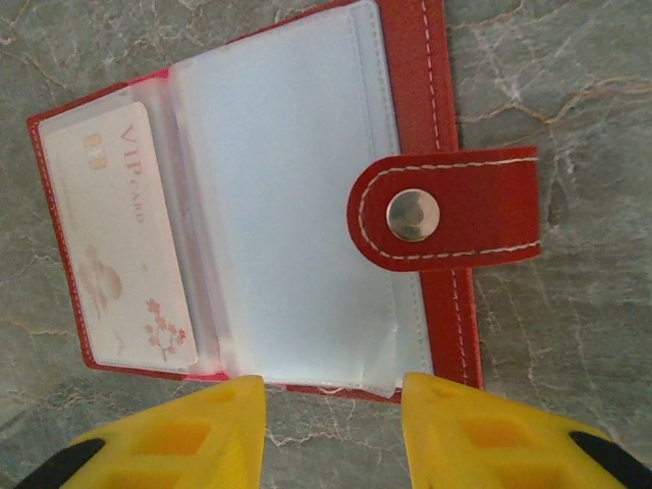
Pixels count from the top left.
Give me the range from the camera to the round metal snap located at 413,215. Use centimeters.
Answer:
The depth is 7.3 centimeters.
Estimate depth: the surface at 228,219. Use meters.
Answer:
Depth: 0.116 meters.
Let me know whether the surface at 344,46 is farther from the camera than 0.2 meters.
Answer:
No
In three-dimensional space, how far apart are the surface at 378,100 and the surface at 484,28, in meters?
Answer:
I get 0.027 meters.
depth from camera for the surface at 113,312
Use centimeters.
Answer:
Somewhere near 14.6 centimeters.
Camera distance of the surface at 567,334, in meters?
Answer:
Looks like 0.090 meters.
